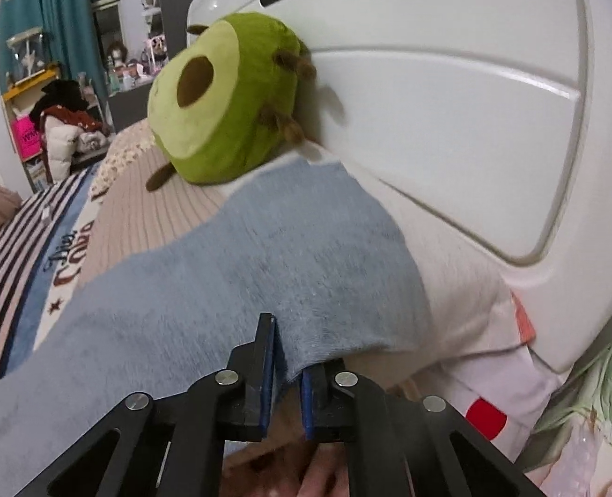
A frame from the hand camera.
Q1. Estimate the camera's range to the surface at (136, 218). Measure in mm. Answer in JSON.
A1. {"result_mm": 360}

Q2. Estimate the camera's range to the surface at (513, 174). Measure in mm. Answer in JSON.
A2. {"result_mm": 182}

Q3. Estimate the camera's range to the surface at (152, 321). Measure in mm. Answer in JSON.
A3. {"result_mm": 162}

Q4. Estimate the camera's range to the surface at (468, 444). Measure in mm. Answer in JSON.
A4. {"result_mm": 49}

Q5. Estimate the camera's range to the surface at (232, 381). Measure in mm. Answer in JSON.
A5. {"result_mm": 71}

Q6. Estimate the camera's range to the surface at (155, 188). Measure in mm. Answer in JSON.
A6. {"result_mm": 415}

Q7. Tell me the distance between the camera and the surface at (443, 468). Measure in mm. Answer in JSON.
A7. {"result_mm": 43}

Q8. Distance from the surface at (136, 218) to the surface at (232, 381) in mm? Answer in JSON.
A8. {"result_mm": 373}

